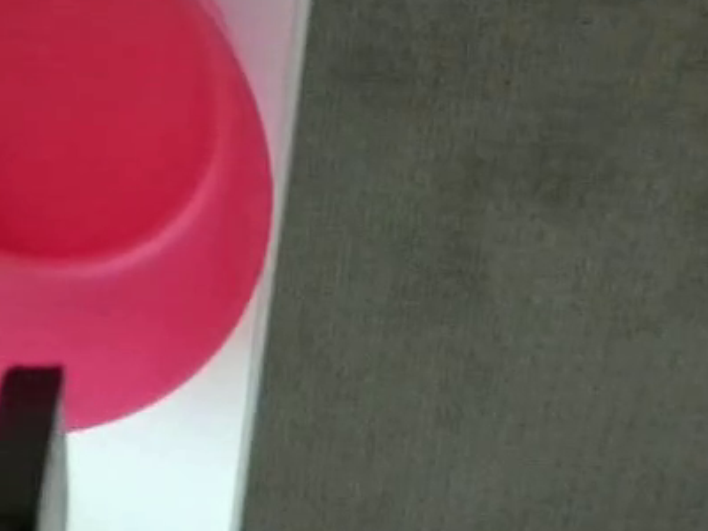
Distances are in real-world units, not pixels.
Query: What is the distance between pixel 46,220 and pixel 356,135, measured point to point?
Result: 32.4 inches
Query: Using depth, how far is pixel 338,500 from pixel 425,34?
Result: 19.1 inches
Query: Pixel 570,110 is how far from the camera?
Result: 43.0 inches
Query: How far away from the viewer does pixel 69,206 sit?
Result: 11.7 inches
